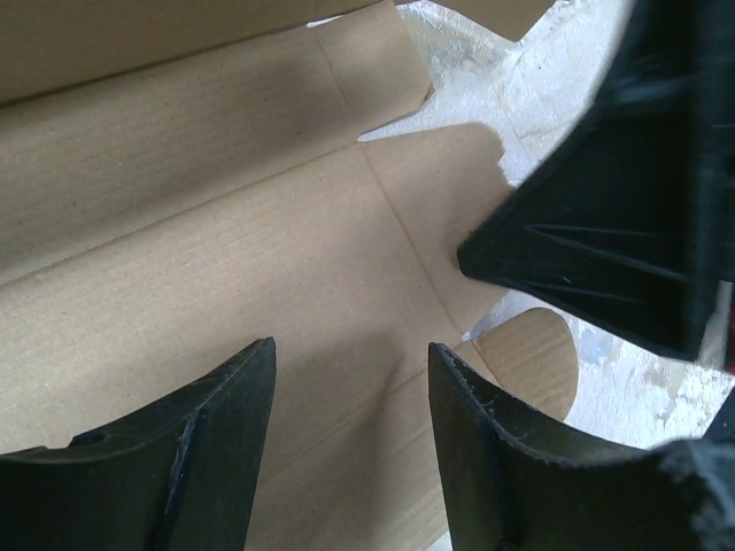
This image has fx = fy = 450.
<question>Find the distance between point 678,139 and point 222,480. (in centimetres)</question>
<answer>approximately 11.9 centimetres</answer>
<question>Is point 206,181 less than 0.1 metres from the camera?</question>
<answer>nope</answer>
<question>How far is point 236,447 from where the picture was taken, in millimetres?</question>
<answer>approximately 105 millimetres</answer>
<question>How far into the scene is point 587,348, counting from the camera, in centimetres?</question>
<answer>approximately 20.5 centimetres</answer>
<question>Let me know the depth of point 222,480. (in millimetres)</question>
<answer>approximately 96 millimetres</answer>
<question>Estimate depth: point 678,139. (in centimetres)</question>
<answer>approximately 8.9 centimetres</answer>
